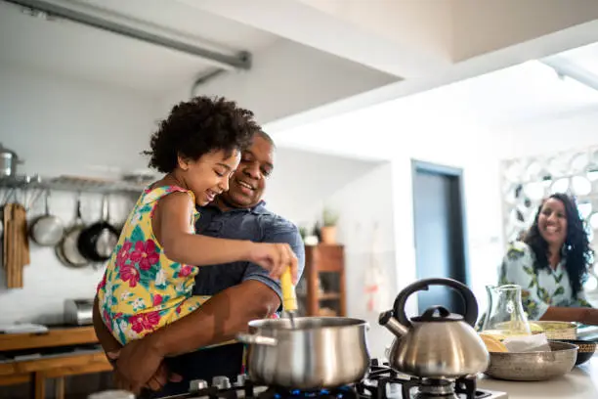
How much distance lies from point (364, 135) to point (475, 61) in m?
1.87

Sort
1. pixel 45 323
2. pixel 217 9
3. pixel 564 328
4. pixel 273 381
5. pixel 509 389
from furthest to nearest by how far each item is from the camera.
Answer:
pixel 45 323 → pixel 217 9 → pixel 564 328 → pixel 509 389 → pixel 273 381

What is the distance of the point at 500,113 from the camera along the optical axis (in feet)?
15.6

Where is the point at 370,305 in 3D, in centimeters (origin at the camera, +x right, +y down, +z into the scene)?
(60, 89, 450)

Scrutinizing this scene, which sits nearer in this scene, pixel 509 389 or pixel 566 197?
pixel 509 389

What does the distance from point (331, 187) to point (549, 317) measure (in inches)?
117

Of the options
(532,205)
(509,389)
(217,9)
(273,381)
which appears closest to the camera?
(273,381)

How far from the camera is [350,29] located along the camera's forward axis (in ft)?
7.00

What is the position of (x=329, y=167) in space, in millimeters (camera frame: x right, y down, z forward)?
(291, -300, 5051)

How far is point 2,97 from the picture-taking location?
141 inches

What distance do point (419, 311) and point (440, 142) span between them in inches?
62.8

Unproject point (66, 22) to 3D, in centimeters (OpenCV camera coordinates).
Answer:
(-116, -89, 268)

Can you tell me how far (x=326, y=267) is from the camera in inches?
180

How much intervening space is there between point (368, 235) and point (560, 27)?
9.19 feet

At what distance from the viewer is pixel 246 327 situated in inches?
46.0

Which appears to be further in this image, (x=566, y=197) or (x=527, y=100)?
(x=527, y=100)

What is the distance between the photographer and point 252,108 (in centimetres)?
342

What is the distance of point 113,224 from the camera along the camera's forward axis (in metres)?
3.90

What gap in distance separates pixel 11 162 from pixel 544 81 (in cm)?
366

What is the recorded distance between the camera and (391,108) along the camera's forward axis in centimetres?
412

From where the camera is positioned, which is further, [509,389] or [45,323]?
[45,323]

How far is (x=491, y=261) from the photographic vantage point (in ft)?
17.7

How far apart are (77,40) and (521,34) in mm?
2468
